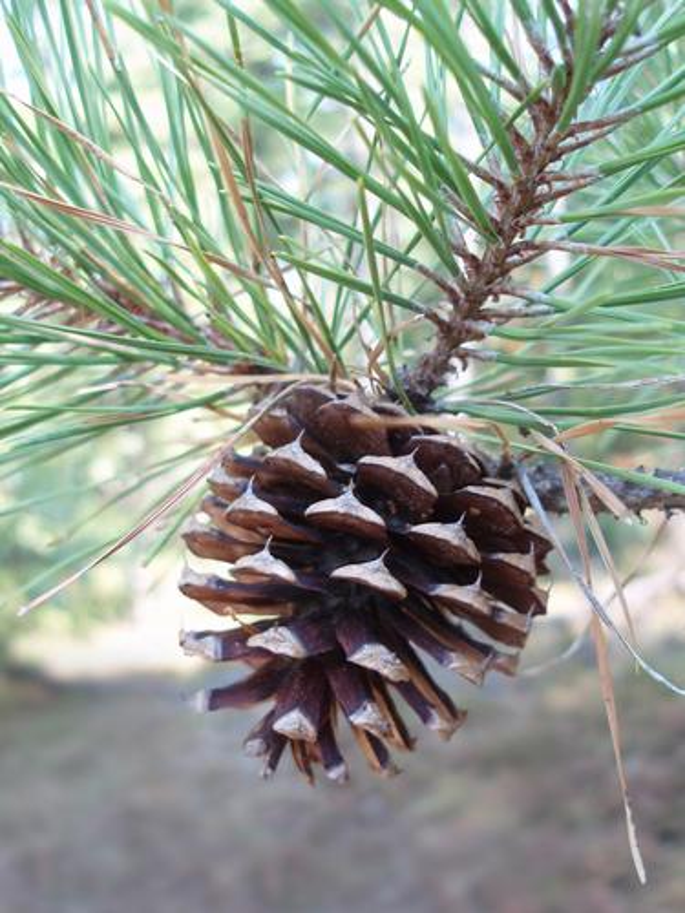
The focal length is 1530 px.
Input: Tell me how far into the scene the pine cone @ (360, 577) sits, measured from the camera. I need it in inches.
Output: about 10.6 in
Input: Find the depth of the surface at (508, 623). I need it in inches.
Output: about 11.3 in
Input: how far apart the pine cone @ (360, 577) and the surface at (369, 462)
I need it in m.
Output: about 0.022 m
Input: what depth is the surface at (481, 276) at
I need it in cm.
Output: about 26.8 cm
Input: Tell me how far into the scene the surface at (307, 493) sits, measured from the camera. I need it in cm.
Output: about 28.9 cm
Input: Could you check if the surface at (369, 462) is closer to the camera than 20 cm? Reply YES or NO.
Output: NO
